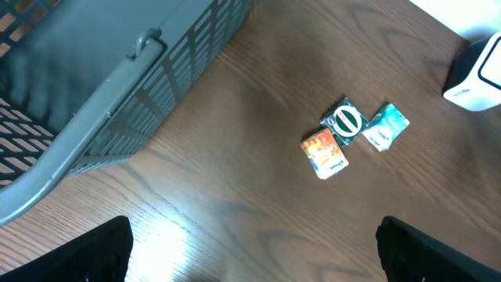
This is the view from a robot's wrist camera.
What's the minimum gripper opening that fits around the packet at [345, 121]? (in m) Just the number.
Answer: 0.062
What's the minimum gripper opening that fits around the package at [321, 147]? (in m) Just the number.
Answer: 0.054
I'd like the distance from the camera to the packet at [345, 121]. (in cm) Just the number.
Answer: 44.9
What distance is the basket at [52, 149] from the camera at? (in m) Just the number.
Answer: 0.163
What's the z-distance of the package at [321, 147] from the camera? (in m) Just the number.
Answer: 0.429
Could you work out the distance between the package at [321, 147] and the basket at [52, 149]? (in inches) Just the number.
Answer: 14.2
